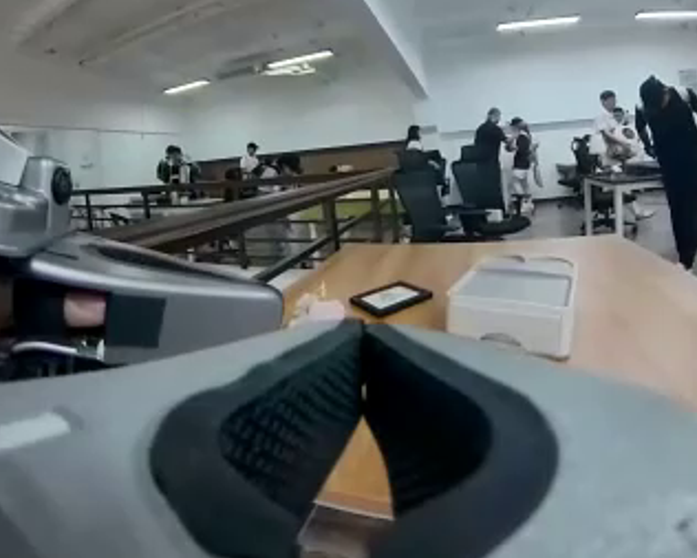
Of the box at (512, 305) and the point at (109, 281), the camera is farther from the box at (512, 305).
Along the camera's viewing axis, the point at (122, 175) is 5.4 m out.
The point at (287, 239) has a depth from the camera of 3.6 m.
Of the pair the point at (488, 356) and the point at (523, 219), the one farther out is the point at (523, 219).
The point at (587, 95) is at a depth of 4.1 m.
